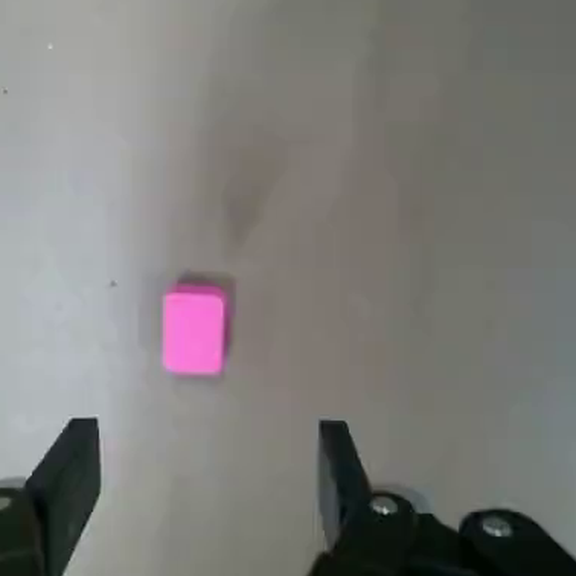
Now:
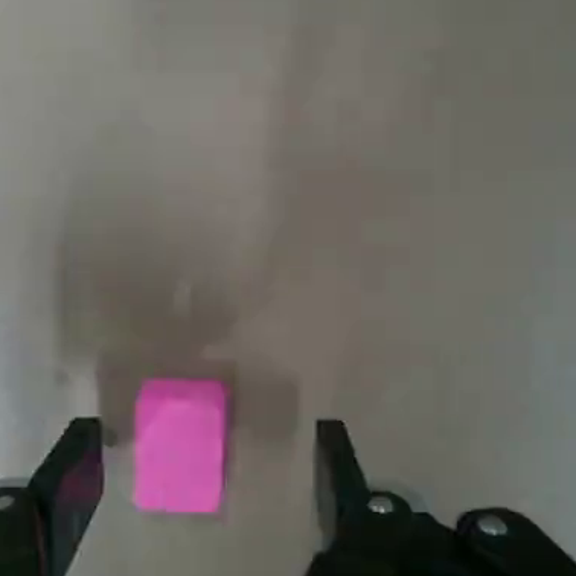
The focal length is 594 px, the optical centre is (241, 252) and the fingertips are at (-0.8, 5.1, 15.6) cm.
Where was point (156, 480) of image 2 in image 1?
[175, 352]
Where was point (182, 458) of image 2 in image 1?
[194, 338]
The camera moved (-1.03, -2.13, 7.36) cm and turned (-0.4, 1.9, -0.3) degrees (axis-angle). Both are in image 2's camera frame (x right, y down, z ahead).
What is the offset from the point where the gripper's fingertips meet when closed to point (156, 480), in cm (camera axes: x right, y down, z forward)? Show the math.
Same point in image 1: (175, 352)
Lens distortion: small
With the camera's turn undone = (175, 352) rotated by (0.4, -1.9, 0.3) degrees = (155, 348)
Shift in y = 348 - 480 = -132 px
Pixels from centre = 348 - 252 = 96 px
Depth = (focal length * move down - pixels from centre * move ahead) / shift = (594 * (-2.13) - 96 * 7.36) / (-132) = (-1265.22 - 706.56) / (-132) = -1971.78 / (-132) = 14.9 cm
Right of the camera = (x - centre x) * depth / focal length = (156 - 241) * 14.9 / 594 = -2.1 cm
Down from the camera = (y - centre y) * depth / focal length = (480 - 252) * 14.9 / 594 = 5.7 cm
From the fingertips = (right, down, depth) - fingertips = (-2.1, 5.7, 14.9) - (-0.8, 5.1, 15.6) = (-1.3, 0.6, -0.7) cm
Would closing now pinch that exact spot? yes
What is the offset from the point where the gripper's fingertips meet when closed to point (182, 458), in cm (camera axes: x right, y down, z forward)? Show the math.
Same point in image 1: (194, 338)
Lens distortion: small
With the camera's turn undone = (194, 338) rotated by (0.4, -1.9, 0.3) degrees = (174, 334)
Shift in y = 334 - 458 = -124 px
Pixels from centre = 334 - 252 = 82 px
Depth = (focal length * move down - pixels from centre * move ahead) / shift = (594 * (-2.13) - 82 * 7.36) / (-124) = (-1265.22 - 603.52) / (-124) = -1868.74 / (-124) = 15.1 cm
Right of the camera = (x - centre x) * depth / focal length = (182 - 241) * 15.1 / 594 = -1.5 cm
Down from the camera = (y - centre y) * depth / focal length = (458 - 252) * 15.1 / 594 = 5.2 cm
From the fingertips = (right, down, depth) - fingertips = (-1.5, 5.2, 15.1) - (-0.8, 5.1, 15.6) = (-0.7, 0.1, -0.5) cm
Would closing now pinch that exact spot? yes
